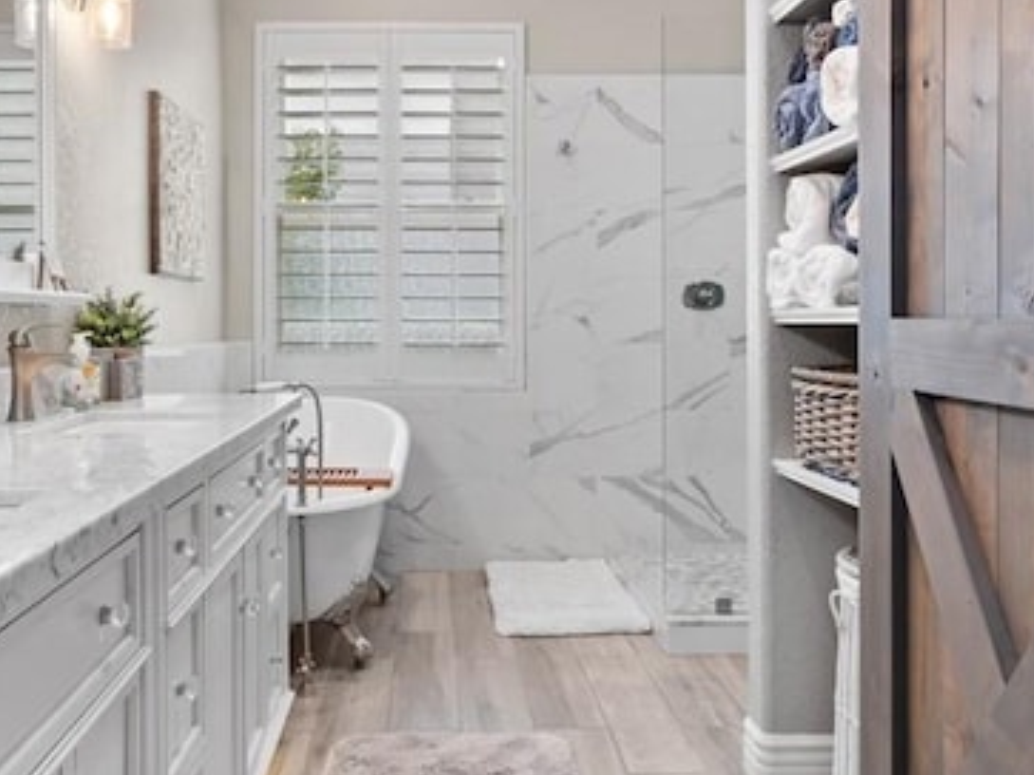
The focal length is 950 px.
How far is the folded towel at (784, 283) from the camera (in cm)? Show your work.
Opposite edges: (782, 247), (779, 311)
Physical span ≈ 14.9 cm
Span in the image = √((782 − 779)² + (311 − 247)²) = 64 px
Distance from the camera = focal length × physical span ÷ span in the image = 950 × 14.9 ÷ 64 = 221.2 cm
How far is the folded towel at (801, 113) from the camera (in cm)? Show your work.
Opposite edges: (800, 66), (800, 146)
Physical span ≈ 18.4 cm
Span in the image = 146 − 66 = 80 px
Distance from the camera = focal length × physical span ÷ span in the image = 950 × 18.4 ÷ 80 = 218.5 cm
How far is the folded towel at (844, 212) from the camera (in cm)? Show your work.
Opposite edges: (851, 162), (850, 251)
Physical span ≈ 19.6 cm
Span in the image = √((851 − 850)² + (251 − 162)²) = 89 px
Distance from the camera = focal length × physical span ÷ span in the image = 950 × 19.6 ÷ 89 = 209.2 cm
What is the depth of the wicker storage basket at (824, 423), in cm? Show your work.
Opposite edges: (832, 366), (832, 476)
Physical span ≈ 24.6 cm
Span in the image = 476 − 366 = 110 px
Distance from the camera = focal length × physical span ÷ span in the image = 950 × 24.6 ÷ 110 = 212.5 cm
